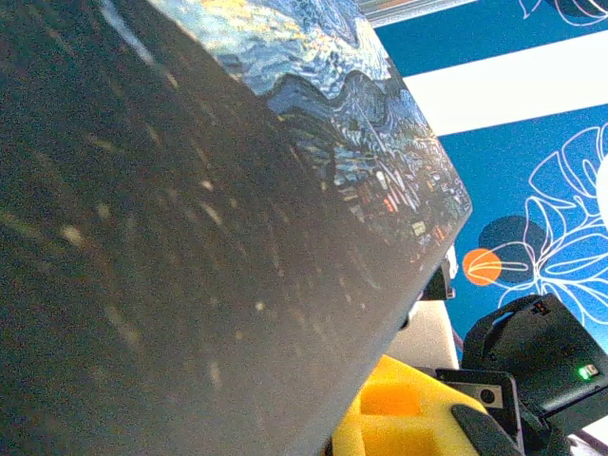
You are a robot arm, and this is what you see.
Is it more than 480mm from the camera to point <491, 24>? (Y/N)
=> Y
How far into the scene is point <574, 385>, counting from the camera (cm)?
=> Close to 20.4cm.
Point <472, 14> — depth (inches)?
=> 24.2in, roughly.
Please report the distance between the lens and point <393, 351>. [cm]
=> Somewhere near 19.4cm.
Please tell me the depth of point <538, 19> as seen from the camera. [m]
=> I'd estimate 0.596m.
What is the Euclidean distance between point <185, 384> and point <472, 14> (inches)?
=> 29.3in or so.
